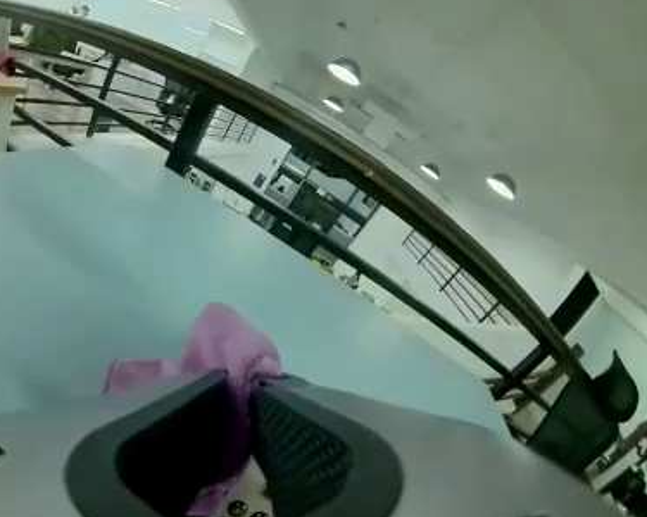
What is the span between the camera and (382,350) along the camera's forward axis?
0.49m

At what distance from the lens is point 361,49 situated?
386.3 centimetres

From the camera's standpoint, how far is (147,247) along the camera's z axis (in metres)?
0.28

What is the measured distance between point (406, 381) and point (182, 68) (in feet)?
2.78

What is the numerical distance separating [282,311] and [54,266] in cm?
29.3

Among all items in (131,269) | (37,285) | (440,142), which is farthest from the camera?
(440,142)

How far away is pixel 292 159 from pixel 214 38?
404.0 cm

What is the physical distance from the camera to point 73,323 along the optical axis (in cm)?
14.3

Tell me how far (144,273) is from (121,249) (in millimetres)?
45

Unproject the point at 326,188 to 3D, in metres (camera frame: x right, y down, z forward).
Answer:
(0.153, -2.091, 7.855)

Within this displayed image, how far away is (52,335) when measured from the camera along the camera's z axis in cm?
12.2

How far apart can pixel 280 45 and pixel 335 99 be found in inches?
77.67

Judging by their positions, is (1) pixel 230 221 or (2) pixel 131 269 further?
(1) pixel 230 221

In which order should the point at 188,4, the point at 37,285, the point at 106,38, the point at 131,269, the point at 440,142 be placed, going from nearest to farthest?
the point at 37,285 < the point at 131,269 < the point at 106,38 < the point at 188,4 < the point at 440,142

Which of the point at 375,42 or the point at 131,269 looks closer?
the point at 131,269

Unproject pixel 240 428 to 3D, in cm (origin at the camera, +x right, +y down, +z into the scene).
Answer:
(-3.2, 7.6, 10.0)

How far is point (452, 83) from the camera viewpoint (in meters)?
3.81

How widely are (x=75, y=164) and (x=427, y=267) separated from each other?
686.0 cm

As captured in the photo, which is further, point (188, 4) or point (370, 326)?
point (188, 4)

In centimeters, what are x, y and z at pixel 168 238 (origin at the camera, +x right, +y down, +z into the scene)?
(-21.4, -2.7, 31.8)

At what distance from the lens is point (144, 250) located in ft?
0.87

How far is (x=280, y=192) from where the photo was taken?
24.566 feet

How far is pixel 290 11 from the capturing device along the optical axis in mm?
3081
